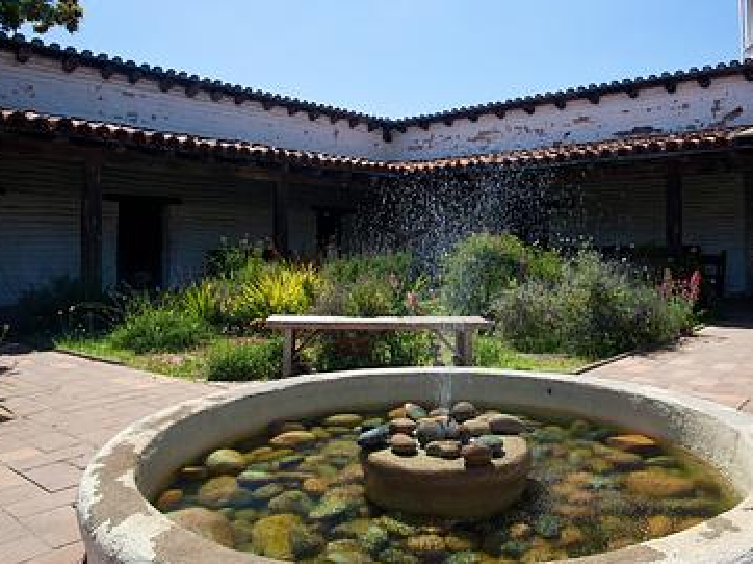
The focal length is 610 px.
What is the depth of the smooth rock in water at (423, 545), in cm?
235.5
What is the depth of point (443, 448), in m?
2.70
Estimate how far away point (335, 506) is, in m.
2.69
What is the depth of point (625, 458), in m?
3.15
